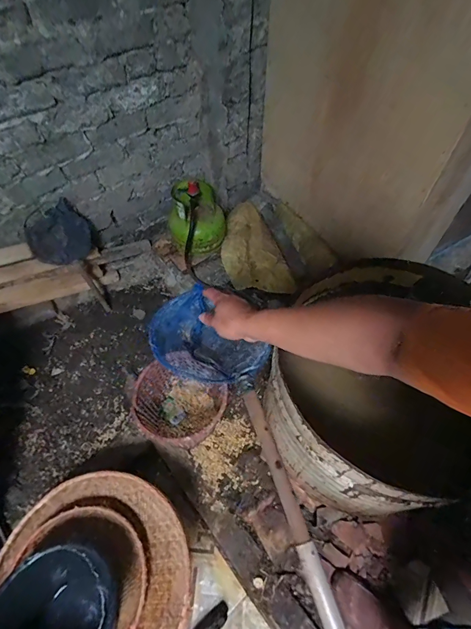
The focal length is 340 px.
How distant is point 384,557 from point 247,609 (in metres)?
0.477

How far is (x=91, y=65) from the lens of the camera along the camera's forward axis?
41.38 inches

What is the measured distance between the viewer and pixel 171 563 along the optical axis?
936 mm

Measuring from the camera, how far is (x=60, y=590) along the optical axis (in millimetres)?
890

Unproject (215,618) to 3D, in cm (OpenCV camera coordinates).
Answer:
(-6.3, 97.2, 108.6)

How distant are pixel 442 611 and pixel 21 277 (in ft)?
6.136

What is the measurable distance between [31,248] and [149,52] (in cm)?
83.6

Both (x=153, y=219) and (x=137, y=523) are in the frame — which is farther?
(x=153, y=219)

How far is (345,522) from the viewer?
111.5cm

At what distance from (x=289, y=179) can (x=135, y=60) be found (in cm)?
88.4

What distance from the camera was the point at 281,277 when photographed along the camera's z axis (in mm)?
1646

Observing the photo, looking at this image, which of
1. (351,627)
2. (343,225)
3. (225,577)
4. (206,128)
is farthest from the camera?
(343,225)

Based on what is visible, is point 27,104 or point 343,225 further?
point 343,225

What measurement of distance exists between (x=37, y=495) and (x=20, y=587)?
364 millimetres

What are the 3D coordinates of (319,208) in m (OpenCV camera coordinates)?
(0.474, -0.593, 1.905)

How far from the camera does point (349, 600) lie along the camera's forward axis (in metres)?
0.991

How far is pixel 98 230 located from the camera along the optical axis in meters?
1.474

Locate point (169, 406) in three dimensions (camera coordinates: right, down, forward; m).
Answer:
(-0.246, 0.342, 1.259)

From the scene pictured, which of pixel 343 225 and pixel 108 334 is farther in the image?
pixel 343 225

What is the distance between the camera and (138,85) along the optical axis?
1181 mm

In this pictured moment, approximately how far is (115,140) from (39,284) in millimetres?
673

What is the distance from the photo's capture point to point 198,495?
1.144 meters

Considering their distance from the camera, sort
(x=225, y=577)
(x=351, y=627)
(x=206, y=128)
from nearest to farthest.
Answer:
(x=351, y=627) → (x=225, y=577) → (x=206, y=128)
